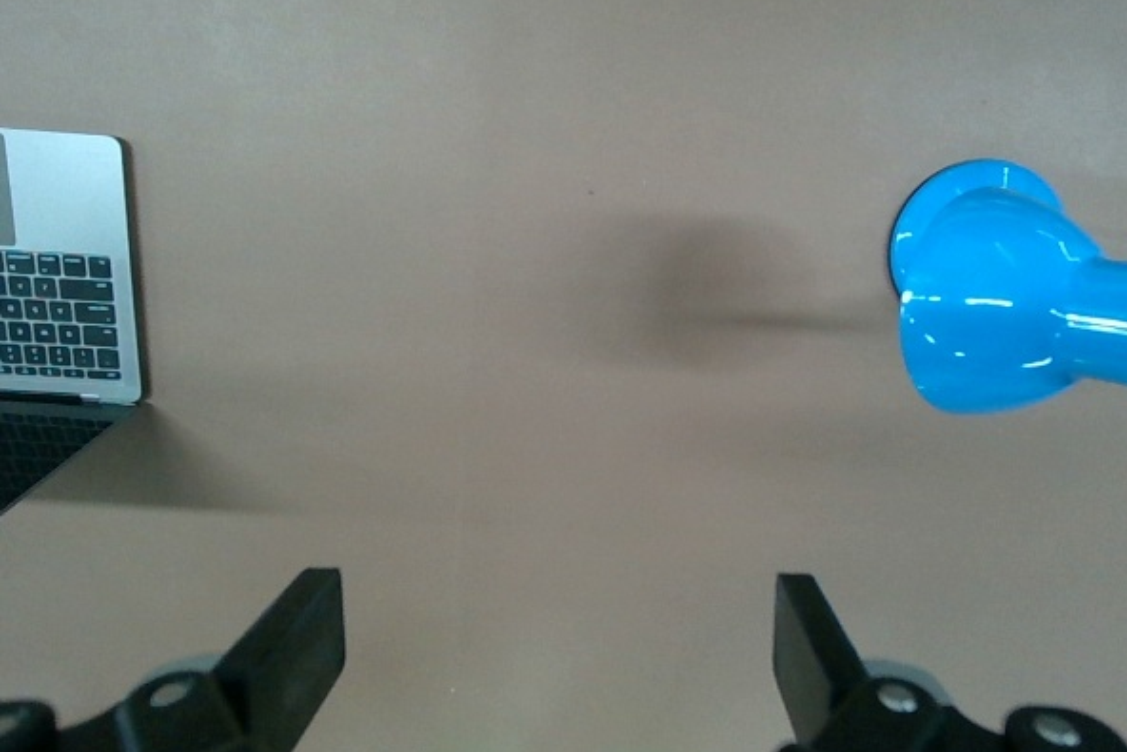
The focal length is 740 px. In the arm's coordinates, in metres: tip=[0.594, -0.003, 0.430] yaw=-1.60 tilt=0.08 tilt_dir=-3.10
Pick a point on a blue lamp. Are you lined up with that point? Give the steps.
Blue lamp: at (1028, 309)
Going straight down, the gripper lands at: (591, 290)
Error right in the picture ~ 0.203 m
Error up in the picture ~ 0.029 m (as if seen from straight overhead; perspective puts the point's pixel below the landing spot)
Picture right, in the arm's axes = (cos(yaw), sin(yaw)) = (cos(-1.60), sin(-1.60)) = (-0.029, -1.000)
Picture up, in the arm's axes = (-sin(yaw), cos(yaw)) = (1.000, -0.029)
Move = error right * picture right + error up * picture up = 0.203 * (-0.029, -1.000) + 0.029 * (1.000, -0.029) = (0.023, -0.204) m
Target = tip + move = (0.594, -0.003) + (0.023, -0.204) = (0.617, -0.207) m
Distance to move = sqrt(0.023**2 + (-0.204)**2) = 0.205 m
Lined up (within 0.02 m)? 0.205 >= 0.02, so no
